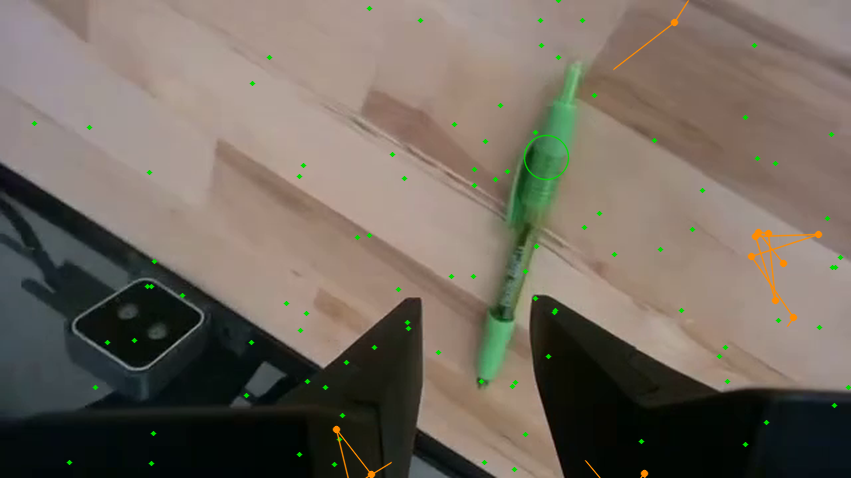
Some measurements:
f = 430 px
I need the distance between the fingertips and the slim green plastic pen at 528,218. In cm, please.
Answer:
~5.8 centimeters.
